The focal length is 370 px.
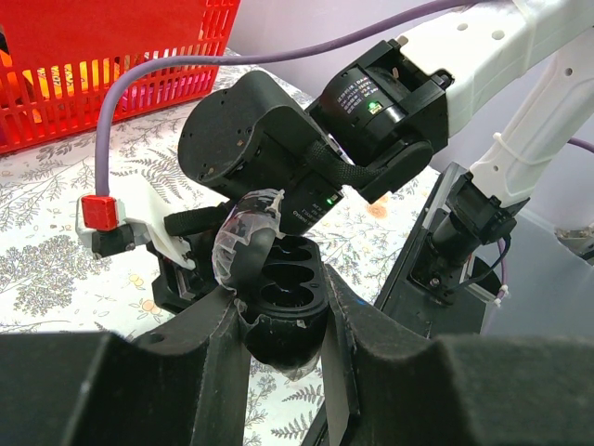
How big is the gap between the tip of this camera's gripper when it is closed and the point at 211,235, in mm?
132

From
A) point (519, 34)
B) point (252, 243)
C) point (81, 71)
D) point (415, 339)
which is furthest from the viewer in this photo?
point (81, 71)

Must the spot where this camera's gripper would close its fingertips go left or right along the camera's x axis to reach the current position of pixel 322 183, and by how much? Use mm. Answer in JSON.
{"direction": "right", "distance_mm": 23}

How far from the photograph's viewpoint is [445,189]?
698mm

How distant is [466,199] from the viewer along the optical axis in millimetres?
473

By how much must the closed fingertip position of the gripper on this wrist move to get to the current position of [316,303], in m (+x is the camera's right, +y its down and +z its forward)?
(0.009, 0.003, -0.049)

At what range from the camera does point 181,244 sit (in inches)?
10.07

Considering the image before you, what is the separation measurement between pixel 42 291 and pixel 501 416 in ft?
1.338

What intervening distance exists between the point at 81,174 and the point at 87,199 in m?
0.294

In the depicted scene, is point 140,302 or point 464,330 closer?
point 140,302

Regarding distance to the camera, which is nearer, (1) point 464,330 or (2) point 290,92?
(1) point 464,330

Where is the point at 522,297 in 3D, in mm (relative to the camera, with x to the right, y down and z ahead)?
(360, 110, 555)

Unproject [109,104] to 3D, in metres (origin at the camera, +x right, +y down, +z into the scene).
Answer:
(-0.107, -0.072, 0.213)

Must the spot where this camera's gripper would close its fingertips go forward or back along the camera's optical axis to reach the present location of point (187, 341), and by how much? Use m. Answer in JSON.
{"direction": "back", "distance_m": 0.078}

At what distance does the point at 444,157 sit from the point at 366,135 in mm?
627

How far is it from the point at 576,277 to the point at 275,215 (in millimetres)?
743

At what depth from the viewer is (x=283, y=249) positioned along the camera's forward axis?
5.33 inches

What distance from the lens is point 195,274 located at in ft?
0.817

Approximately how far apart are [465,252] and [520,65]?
328mm

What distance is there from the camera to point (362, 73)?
0.783 ft

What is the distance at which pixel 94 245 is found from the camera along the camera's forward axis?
0.217 metres

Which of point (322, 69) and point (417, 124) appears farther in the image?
point (322, 69)

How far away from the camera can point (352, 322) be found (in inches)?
3.37

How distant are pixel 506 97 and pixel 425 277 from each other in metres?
0.400

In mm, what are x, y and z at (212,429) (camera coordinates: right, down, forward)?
(-15, 40, 71)

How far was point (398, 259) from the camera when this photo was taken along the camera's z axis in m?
0.526

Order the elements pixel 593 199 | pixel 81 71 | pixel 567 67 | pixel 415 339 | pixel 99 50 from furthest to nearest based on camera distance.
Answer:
1. pixel 593 199
2. pixel 81 71
3. pixel 99 50
4. pixel 567 67
5. pixel 415 339
